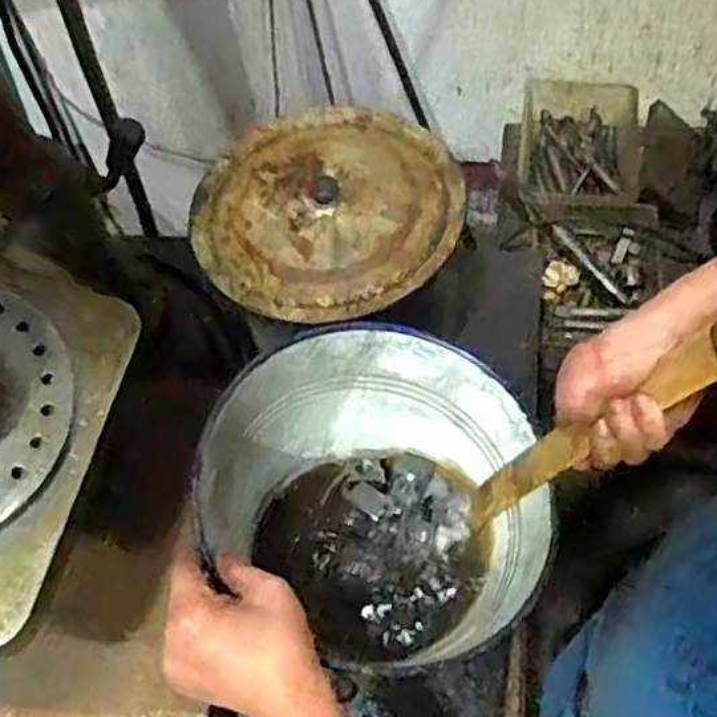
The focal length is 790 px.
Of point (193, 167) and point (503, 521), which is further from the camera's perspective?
point (193, 167)

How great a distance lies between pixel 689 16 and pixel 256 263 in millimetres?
988

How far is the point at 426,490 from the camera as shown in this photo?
66.9 cm

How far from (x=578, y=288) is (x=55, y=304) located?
2.491ft

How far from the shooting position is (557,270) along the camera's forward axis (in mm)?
1130

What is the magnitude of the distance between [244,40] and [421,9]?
14.14 inches

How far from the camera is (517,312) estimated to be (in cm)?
93.0

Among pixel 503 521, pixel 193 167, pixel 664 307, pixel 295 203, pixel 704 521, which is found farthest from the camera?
pixel 193 167

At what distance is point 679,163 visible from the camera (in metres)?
1.269

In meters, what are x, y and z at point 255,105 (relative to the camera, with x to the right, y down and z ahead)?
(-0.161, -0.395, 1.227)

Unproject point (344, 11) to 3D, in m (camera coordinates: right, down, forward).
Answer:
(-0.024, -0.604, 1.368)

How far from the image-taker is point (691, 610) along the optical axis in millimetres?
348

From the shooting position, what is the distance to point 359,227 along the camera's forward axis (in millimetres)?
719

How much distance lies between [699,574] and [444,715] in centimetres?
39.7

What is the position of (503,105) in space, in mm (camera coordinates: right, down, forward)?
(272, -473, 1474)

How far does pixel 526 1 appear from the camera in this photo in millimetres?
1313

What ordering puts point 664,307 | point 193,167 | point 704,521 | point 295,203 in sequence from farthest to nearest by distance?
point 193,167 → point 295,203 → point 664,307 → point 704,521

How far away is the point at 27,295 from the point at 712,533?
49.2 cm

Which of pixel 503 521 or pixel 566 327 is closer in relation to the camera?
pixel 503 521

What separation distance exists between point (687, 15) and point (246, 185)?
935 millimetres

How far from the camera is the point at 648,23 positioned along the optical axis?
4.335 ft

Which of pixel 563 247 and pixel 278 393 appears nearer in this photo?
pixel 278 393

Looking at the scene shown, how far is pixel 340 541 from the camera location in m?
0.646
